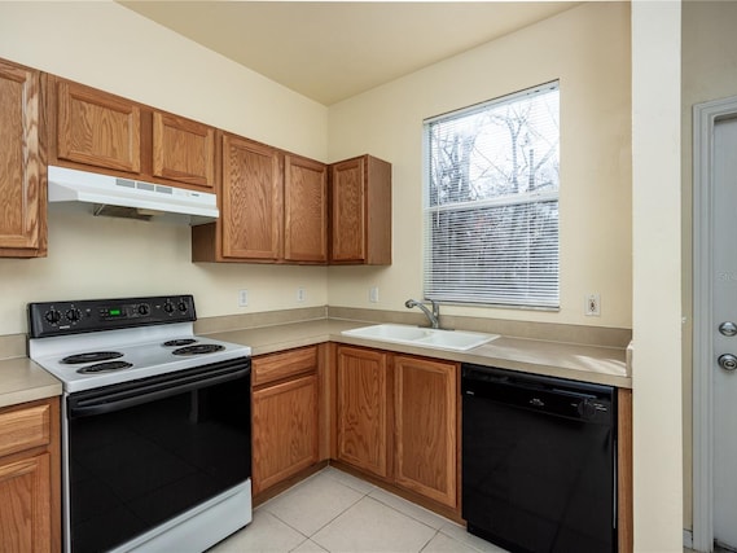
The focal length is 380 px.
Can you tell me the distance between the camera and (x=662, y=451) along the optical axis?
1.46 metres

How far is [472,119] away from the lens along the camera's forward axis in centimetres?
259

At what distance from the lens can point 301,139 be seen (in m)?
3.12

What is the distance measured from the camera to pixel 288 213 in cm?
260

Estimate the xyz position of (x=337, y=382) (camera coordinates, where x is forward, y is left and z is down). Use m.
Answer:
(2.46, 0.21, 0.69)

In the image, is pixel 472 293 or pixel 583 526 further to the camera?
pixel 472 293

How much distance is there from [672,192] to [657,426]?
863mm

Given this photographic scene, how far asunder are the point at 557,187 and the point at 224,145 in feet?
6.37

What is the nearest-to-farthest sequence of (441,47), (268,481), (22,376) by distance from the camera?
1. (22,376)
2. (268,481)
3. (441,47)

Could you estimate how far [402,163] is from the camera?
2874mm

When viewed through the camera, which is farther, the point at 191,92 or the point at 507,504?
the point at 191,92

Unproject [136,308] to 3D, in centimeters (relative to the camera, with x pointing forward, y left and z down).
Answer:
(202, 126, 18)

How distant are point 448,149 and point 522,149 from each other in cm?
50

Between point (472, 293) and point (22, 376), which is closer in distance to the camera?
point (22, 376)

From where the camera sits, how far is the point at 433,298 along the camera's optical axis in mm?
2706

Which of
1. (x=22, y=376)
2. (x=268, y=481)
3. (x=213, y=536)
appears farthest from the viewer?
(x=268, y=481)

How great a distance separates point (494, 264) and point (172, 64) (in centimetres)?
235

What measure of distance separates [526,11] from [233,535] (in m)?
3.21

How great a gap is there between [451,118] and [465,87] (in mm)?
205

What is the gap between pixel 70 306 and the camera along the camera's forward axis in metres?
1.77

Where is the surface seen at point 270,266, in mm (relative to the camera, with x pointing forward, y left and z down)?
(2858, 751, -78)

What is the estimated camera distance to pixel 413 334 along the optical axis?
269 cm

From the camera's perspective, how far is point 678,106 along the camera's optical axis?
1.43 metres
